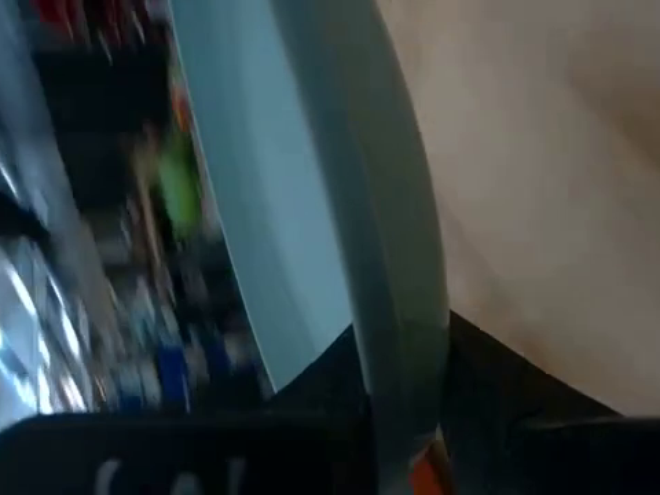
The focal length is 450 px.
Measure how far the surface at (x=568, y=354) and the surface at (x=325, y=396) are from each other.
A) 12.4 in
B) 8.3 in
B
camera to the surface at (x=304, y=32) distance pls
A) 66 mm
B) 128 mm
A
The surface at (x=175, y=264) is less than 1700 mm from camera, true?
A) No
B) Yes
A
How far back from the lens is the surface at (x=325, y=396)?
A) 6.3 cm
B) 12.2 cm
A
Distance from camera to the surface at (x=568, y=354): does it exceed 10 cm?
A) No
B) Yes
B
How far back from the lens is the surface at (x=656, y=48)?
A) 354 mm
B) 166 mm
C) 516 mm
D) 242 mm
B
